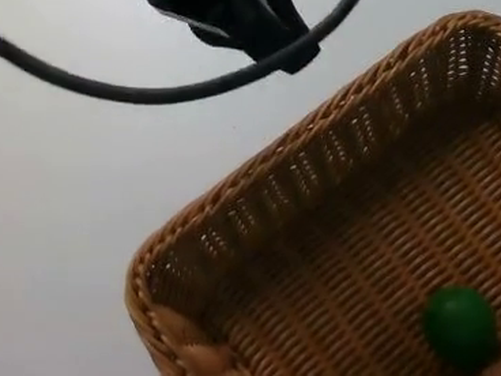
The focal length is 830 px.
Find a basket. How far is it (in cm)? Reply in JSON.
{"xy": [308, 138], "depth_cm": 50.2}
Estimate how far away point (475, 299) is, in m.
0.465
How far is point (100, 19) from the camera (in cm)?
61.7
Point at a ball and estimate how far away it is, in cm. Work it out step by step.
Position in the image: (460, 324)
Endpoints: (432, 348), (492, 308)
Span in the image = sqrt((492 - 432)**2 + (348 - 308)**2) = 72 px
True span ~ 4.1 cm
Distance = focal length * true span / span in the image = 830 * 4.1 / 72 = 47.3 cm
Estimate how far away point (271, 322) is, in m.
0.509
